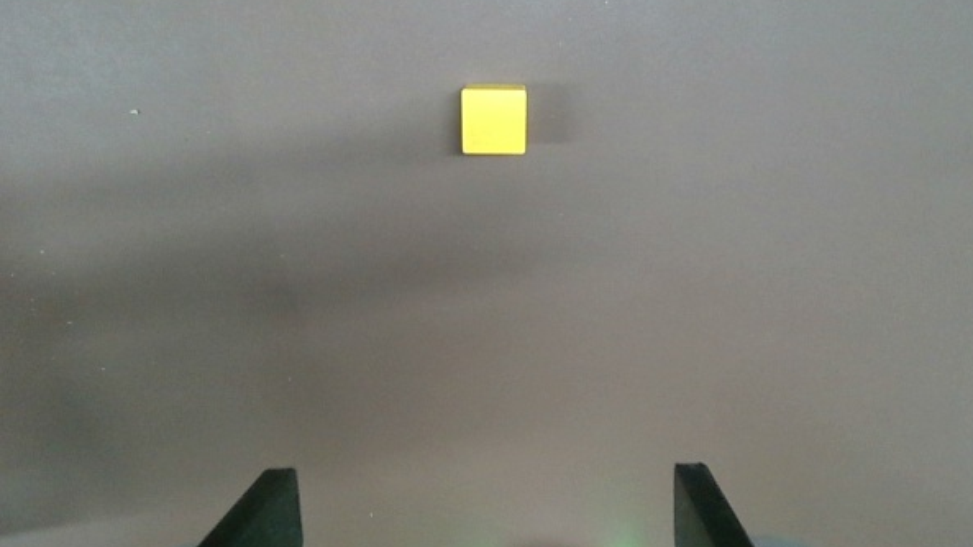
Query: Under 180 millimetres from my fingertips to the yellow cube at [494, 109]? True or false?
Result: false
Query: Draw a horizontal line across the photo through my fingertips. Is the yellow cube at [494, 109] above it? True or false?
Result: true
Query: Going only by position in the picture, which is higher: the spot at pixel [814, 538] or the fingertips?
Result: the fingertips
